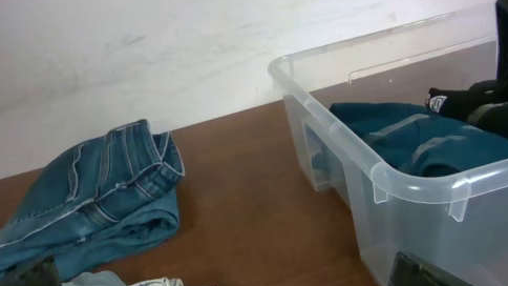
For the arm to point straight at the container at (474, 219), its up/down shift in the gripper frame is 4.1 cm down.
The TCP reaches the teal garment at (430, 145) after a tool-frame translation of 16.6 cm right, 4.5 cm down and 18.0 cm forward.
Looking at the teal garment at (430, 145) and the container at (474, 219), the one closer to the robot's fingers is the container.
